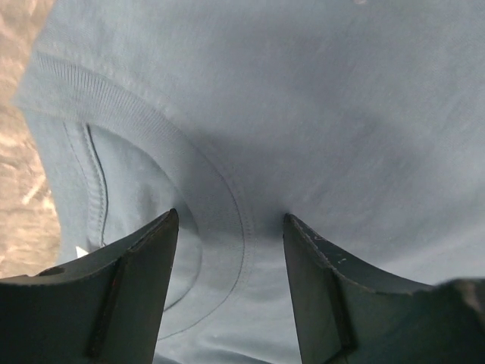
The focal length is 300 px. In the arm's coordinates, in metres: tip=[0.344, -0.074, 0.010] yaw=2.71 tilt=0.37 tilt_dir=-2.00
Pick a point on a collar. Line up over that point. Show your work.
Collar: pixel (216, 182)
Where the gripper would land: (229, 218)
Error right in the image ≈ -0.006 m
Error up in the image ≈ 0.020 m
Image right, in the arm's axes = (cos(yaw), sin(yaw)) = (cos(2.71), sin(2.71)) = (-0.908, 0.418)
Image up, in the arm's axes = (-sin(yaw), cos(yaw)) = (-0.418, -0.908)
Move = error right · image right + error up · image up = -0.006 · (-0.908, 0.418) + 0.020 · (-0.418, -0.908) = (-0.003, -0.021) m
Target = tip + move = (0.344, -0.074) + (-0.003, -0.021) = (0.341, -0.095) m
Length of the move = √((-0.003)² + (-0.021)²) = 0.021 m
Lined up before moving (within 0.02 m)? 0.021 ≥ 0.02, so no
